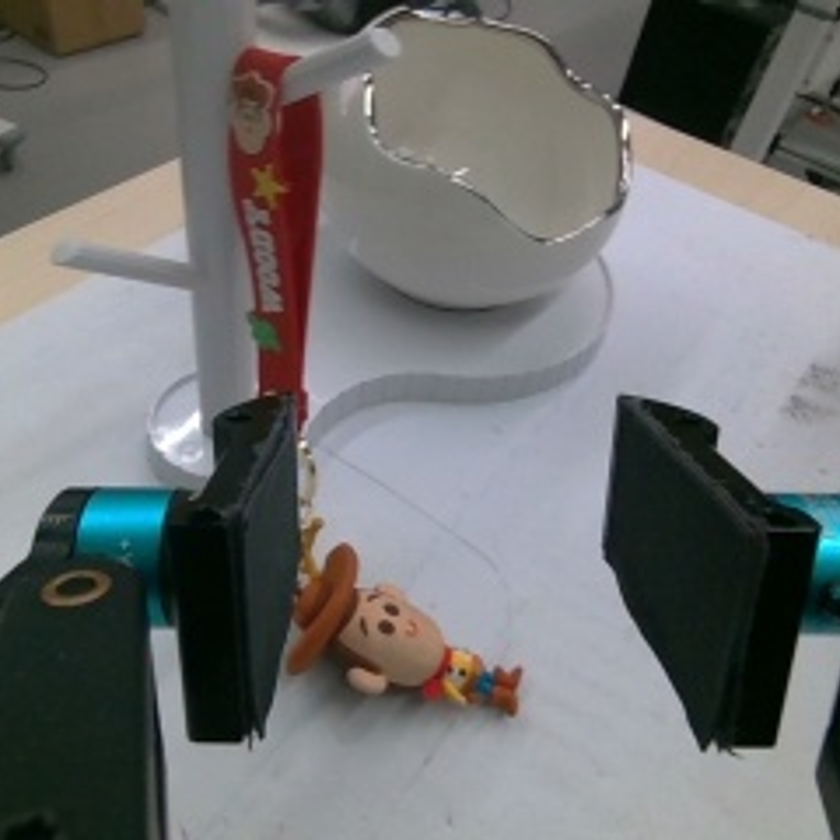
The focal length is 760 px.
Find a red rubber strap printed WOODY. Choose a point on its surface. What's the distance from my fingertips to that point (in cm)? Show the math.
Where the fingertips would meet: at (446, 470), depth ~ 11.4 cm
Red rubber strap printed WOODY: at (274, 141), depth ~ 17.6 cm
Ahead = object depth - fingertip depth = 17.6 - 11.4 = 6.2 cm
Right of the fingertips ~ -3.5 cm
Down from the fingertips ~ -7.2 cm
Straight-line distance = sqrt(ahead**2 + right**2 + down**2) = sqrt(6.2**2 + (-3.5)**2 + (-7.2)**2) = 10.1 cm
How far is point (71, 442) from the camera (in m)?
0.278
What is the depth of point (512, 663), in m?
0.240
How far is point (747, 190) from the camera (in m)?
0.513
